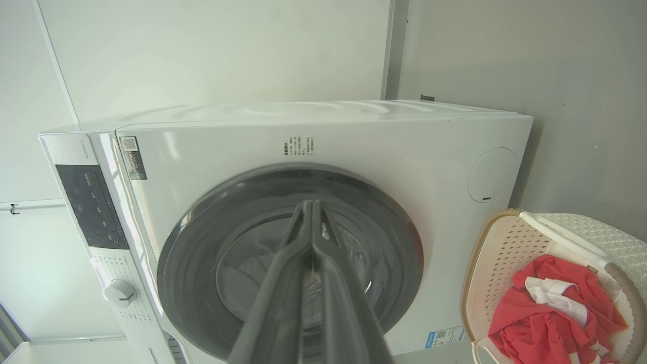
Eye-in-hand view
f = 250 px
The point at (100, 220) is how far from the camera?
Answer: about 17.6 inches
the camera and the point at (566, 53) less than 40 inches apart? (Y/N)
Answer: Y
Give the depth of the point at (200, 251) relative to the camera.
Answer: about 16.4 inches
